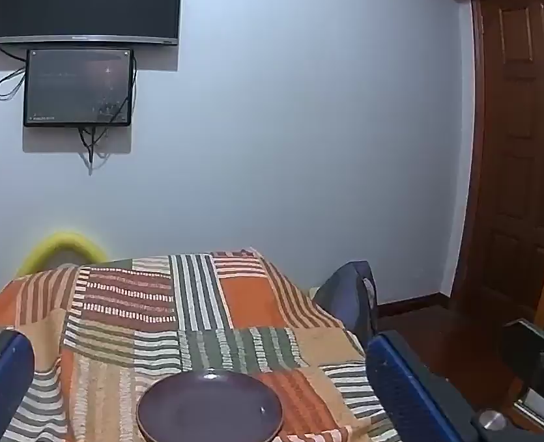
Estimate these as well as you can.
Which one is closer up, the spot at pixel (212, 367) or the spot at pixel (238, 96)?
The spot at pixel (212, 367)

In this image, which is closer: the spot at pixel (238, 411) or the spot at pixel (354, 62)?
The spot at pixel (238, 411)

Give me the direct distance from the spot at pixel (238, 96) to the spot at pixel (14, 54). Answer in metres.
Approximately 0.895m

Is the spot at pixel (14, 54) at a shallower depth than the spot at pixel (51, 428)? Return a boolean.
False

Has the spot at pixel (372, 409) got more than 0.35m of space between it and the camera? Return a boolean.
True

Please give distance of the spot at pixel (372, 409) from the spot at pixel (238, 411). Answer in metres.
Approximately 0.200m

Based on this photo, what's the distance between the spot at pixel (212, 367) and the spot at pixel (51, 428) in metres?
Approximately 0.283m

